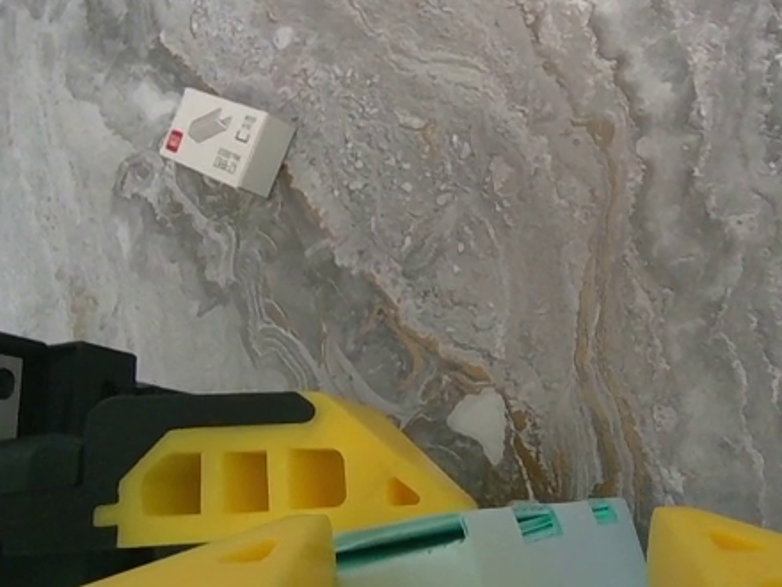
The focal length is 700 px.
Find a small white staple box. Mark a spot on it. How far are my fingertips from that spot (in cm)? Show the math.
Where the fingertips would meet: pixel (493, 545), depth ≈ 9.3 cm
Small white staple box: pixel (231, 143), depth ≈ 25.9 cm
Forward = object depth - fingertip depth = 25.9 - 9.3 = 16.6 cm
Right of the fingertips ≈ -9.6 cm
Down from the fingertips ≈ -8.7 cm
Straight-line distance = sqrt(forward^2 + right^2 + down^2) = sqrt(16.6^2 + (-9.6)^2 + (-8.7)^2) = 21.1 cm
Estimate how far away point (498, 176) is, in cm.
21.6
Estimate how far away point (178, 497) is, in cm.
12.6
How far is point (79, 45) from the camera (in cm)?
36.3
